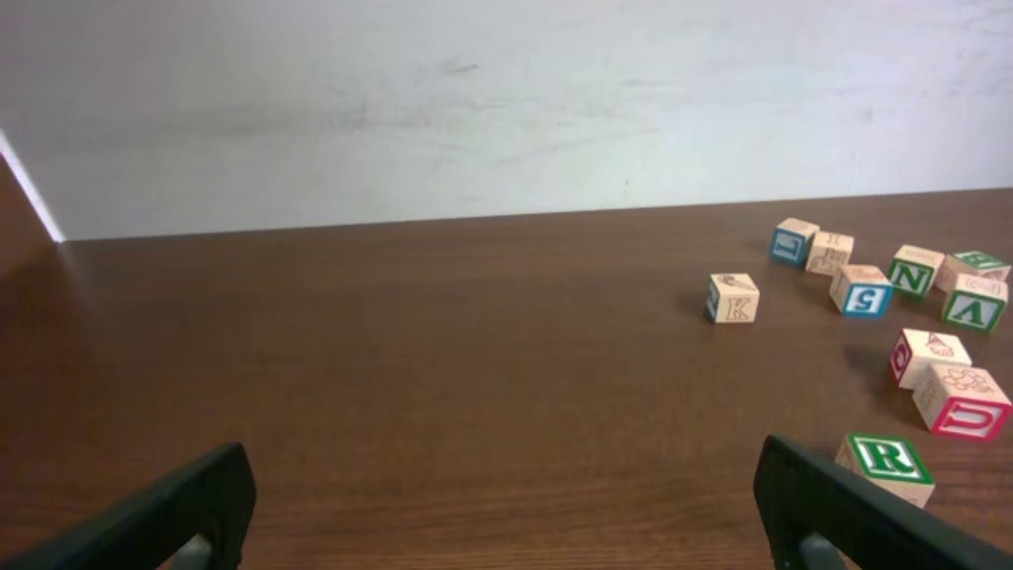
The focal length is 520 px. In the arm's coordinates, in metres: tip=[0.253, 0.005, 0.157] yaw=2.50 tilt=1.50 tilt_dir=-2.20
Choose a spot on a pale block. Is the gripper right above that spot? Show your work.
Pale block: pixel (961, 402)
Where the gripper would land: below the image
Offset right in the image ~ 0.252 m
Offset up in the image ~ 0.155 m
Image right, in the arm's axes = (cos(yaw), sin(yaw)) = (cos(2.50), sin(2.50)) = (-0.801, 0.598)
Image up, in the arm's axes = (-sin(yaw), cos(yaw)) = (-0.598, -0.801)
Move = offset right * image right + offset up * image up = 0.252 * (-0.801, 0.598) + 0.155 * (-0.598, -0.801) = (-0.295, 0.027) m
Target = tip + move = (0.253, 0.005) + (-0.295, 0.027) = (-0.042, 0.032) m
Length of the move = sqrt((-0.295)**2 + 0.027**2) = 0.296 m
Lined up (within 0.02 m)? 0.296 >= 0.02, so no
